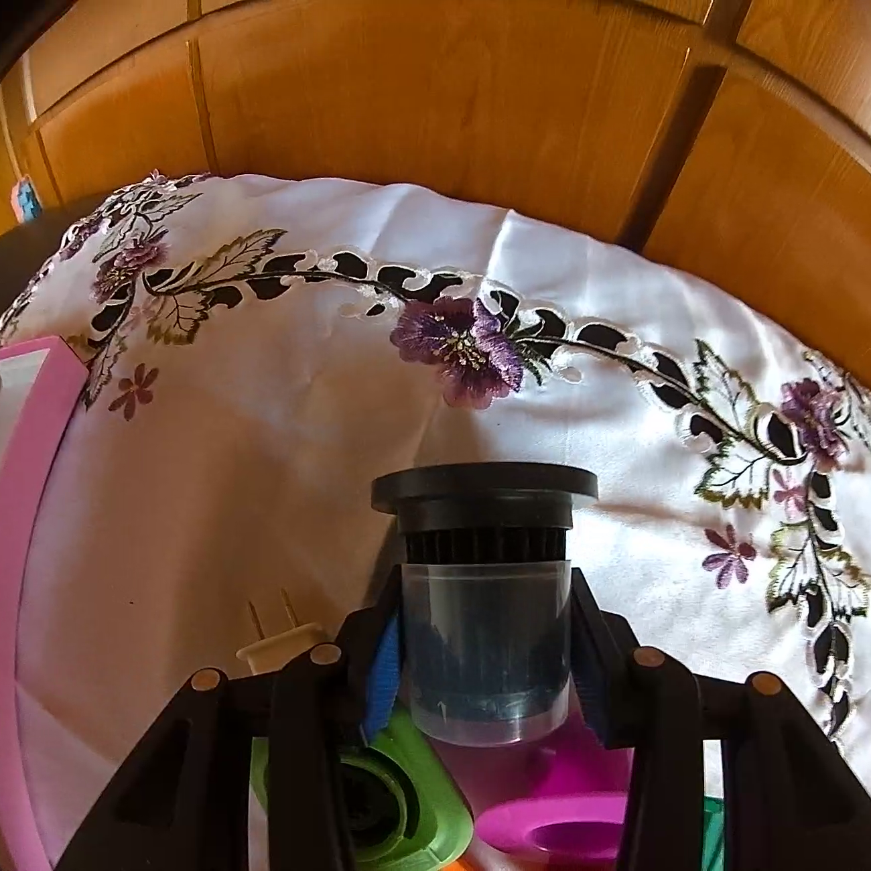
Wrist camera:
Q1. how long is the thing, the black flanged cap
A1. About 5.3 cm, I think.

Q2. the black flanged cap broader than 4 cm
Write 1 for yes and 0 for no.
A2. 0

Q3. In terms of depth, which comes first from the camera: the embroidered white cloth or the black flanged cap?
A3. The black flanged cap is closer to the camera.

